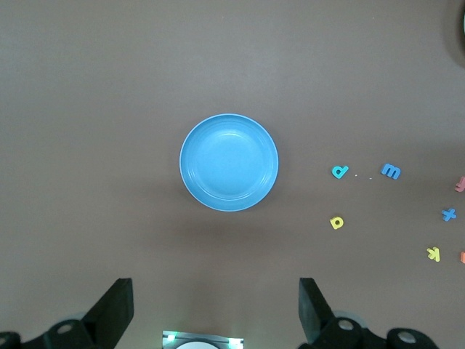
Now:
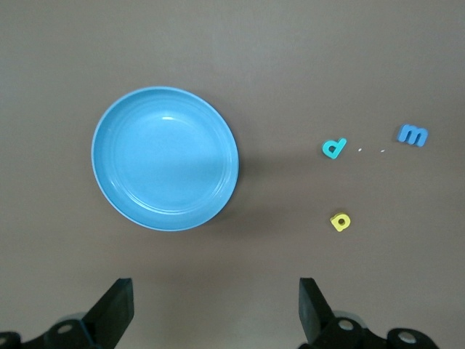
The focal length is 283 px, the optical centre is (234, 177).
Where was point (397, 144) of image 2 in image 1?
[380, 175]
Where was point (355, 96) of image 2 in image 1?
[358, 140]
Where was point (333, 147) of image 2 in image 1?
[339, 171]
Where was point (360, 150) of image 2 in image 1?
[356, 175]
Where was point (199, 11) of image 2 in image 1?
[268, 72]
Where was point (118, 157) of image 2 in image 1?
[196, 155]
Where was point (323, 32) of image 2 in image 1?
[343, 97]
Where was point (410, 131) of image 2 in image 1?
[389, 168]
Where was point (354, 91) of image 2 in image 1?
[357, 137]
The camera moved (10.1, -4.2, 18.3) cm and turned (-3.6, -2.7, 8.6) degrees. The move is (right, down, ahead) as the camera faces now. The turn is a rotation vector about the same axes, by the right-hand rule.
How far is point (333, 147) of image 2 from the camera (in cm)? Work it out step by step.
Match in image 1: (339, 171)
Lens distortion: small
With the camera's turn undone = (339, 171) rotated by (3.6, 2.7, -8.6) degrees = (351, 136)
Parallax in x = 351 - 333 = 18 px
Pixels from centre = 351 - 234 = 117 px
Depth = (focal length * move right - pixels from centre * move ahead) / parallax = (283 * 10.1 - 117 * 18.3) / 18 = (2858.3 - 2141.1) / 18 = 717.2 / 18 = 39.8 cm
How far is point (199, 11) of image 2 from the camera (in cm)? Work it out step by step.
Match in image 1: (268, 72)
Lens distortion: small
With the camera's turn undone = (268, 72) rotated by (3.6, 2.7, -8.6) degrees = (265, 46)
Parallax in x = 265 - 199 = 66 px
Pixels from centre = 265 - 234 = 31 px
Depth = (focal length * move right - pixels from centre * move ahead) / parallax = (283 * 10.1 - 31 * 18.3) / 66 = (2858.3 - 567.3) / 66 = 2291 / 66 = 34.7 cm
